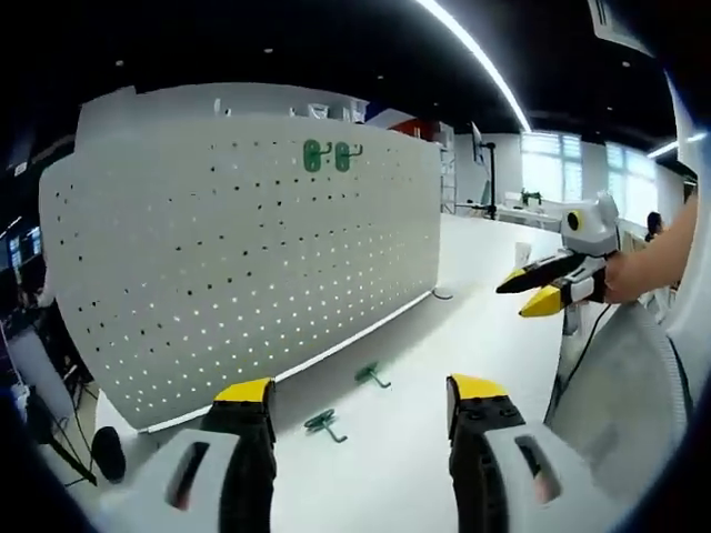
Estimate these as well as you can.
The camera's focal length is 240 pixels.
farther from camera (the spot at 369,267 vs the spot at 236,311):
the spot at 369,267
farther from camera (the spot at 377,166 vs the spot at 348,426):
the spot at 377,166
farther from camera (the spot at 463,353 vs the spot at 270,351):
the spot at 463,353
the spot at 329,395 distance to camera:
11.8 inches
distance the spot at 270,351 to the spot at 463,353:
12.4 inches
spatial distance the spot at 377,166 to the spot at 329,395:
14.3 inches
